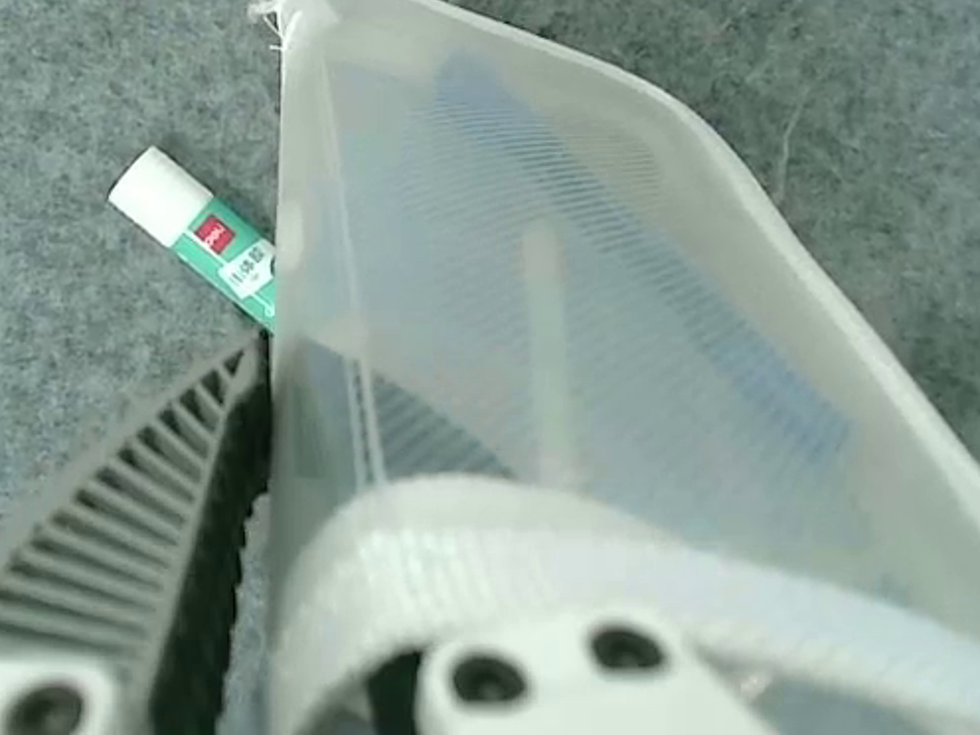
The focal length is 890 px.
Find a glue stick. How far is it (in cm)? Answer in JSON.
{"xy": [157, 192], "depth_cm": 23.8}
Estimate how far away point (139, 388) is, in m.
0.258
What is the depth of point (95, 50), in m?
0.248
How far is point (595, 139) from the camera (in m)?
0.255
